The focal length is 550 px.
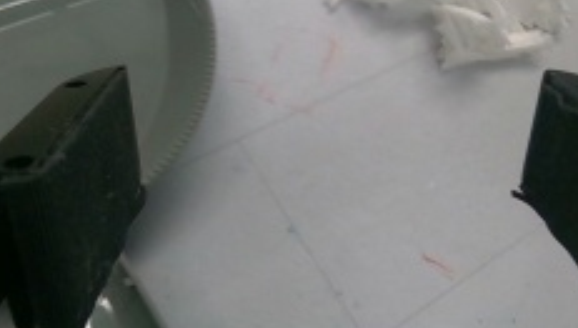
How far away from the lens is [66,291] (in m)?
0.077

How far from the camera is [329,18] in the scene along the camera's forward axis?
0.815ft

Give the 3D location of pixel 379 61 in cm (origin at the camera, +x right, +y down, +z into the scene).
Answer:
(4.0, -4.6, 24.2)

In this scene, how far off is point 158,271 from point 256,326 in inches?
1.50

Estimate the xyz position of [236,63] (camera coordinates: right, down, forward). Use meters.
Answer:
(-0.022, -0.042, 0.229)

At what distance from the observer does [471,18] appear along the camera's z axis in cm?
22.3

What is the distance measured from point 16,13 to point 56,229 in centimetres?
18.6

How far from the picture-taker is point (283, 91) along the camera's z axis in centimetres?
22.7

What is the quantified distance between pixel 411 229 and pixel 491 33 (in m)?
0.092

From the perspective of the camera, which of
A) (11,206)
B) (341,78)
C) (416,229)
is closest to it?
(11,206)

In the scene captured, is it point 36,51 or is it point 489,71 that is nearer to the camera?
point 36,51

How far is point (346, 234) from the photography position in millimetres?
202

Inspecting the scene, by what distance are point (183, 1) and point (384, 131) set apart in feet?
0.330

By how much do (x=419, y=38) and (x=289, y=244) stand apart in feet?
0.391

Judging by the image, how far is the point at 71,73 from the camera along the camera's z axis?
217 millimetres

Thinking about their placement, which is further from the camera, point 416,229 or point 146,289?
point 416,229

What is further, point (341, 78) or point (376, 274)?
point (341, 78)

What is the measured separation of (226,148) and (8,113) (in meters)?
0.082

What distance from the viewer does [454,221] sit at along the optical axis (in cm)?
21.1

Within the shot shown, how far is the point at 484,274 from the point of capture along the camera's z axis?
202 millimetres

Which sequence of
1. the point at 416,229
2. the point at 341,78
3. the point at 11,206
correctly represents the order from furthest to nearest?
the point at 341,78 > the point at 416,229 > the point at 11,206

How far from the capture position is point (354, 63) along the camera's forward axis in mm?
239

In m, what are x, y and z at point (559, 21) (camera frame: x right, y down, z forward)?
(0.129, -0.068, 0.255)
